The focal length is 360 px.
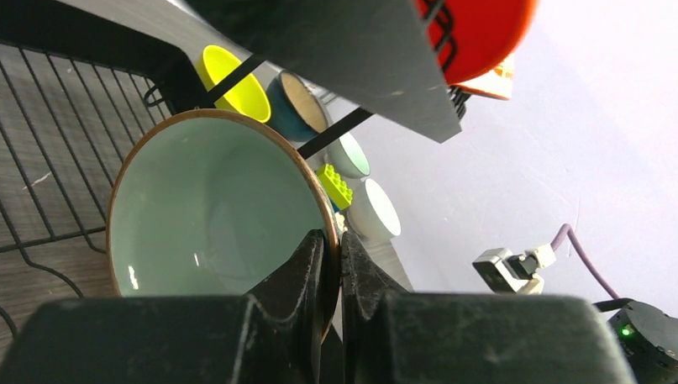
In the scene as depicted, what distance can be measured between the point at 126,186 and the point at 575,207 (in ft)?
2.515

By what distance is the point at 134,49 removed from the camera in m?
0.329

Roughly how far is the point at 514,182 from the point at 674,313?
34.0cm

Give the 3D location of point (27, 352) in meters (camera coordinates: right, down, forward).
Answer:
(-0.027, 0.014, 0.031)

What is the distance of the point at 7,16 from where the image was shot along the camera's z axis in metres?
0.255

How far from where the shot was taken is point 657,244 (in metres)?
0.639

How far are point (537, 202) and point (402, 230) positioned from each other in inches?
11.13

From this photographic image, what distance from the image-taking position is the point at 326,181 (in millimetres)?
518

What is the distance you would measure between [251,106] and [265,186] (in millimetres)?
360

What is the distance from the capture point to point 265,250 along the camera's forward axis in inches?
7.22

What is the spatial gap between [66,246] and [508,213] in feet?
2.413

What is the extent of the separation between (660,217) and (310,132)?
635mm

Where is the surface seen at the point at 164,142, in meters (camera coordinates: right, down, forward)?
(-0.079, -0.022, 0.164)

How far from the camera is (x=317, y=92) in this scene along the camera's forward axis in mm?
937

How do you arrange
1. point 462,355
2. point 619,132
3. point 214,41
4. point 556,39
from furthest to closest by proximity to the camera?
point 556,39
point 619,132
point 214,41
point 462,355

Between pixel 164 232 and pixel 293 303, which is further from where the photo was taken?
pixel 164 232

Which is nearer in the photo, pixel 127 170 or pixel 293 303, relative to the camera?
pixel 293 303

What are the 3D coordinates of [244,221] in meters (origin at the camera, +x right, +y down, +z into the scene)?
(-0.049, 0.015, 0.186)

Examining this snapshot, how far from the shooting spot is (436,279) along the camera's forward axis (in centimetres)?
79.6

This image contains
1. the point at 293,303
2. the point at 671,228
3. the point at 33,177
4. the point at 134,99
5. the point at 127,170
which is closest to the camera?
the point at 293,303

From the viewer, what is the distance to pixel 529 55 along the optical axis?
75.5cm

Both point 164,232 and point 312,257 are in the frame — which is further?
point 164,232

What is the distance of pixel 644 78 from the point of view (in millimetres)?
666
